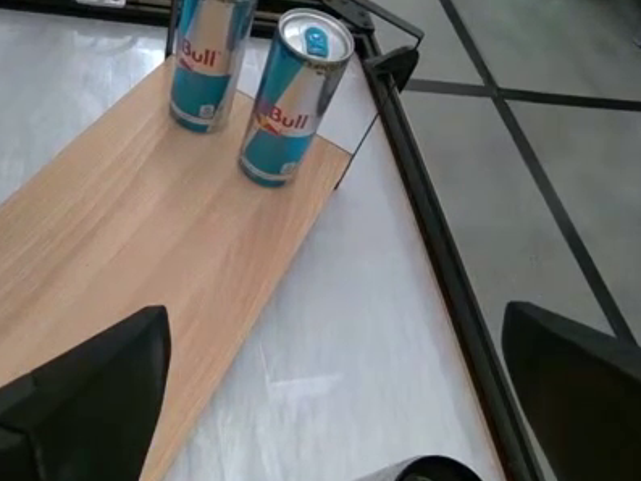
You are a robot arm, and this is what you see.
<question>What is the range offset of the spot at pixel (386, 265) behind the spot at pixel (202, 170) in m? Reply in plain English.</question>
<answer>By about 0.078 m.</answer>
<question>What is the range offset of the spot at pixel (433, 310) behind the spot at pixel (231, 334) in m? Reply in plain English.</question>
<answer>By about 0.132 m.</answer>
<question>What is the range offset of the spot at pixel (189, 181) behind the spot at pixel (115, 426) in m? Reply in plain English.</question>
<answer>By about 0.332 m.</answer>
